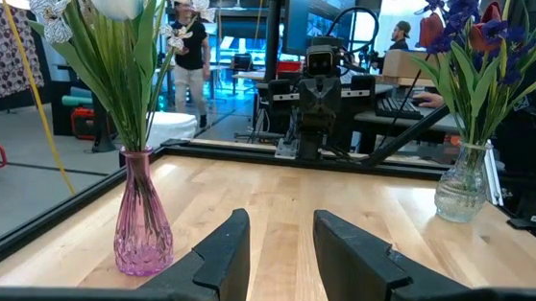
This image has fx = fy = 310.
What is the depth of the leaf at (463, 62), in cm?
43.1
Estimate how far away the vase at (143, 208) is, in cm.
35.8
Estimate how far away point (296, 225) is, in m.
0.485
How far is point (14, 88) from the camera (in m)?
5.492
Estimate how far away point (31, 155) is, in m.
3.352
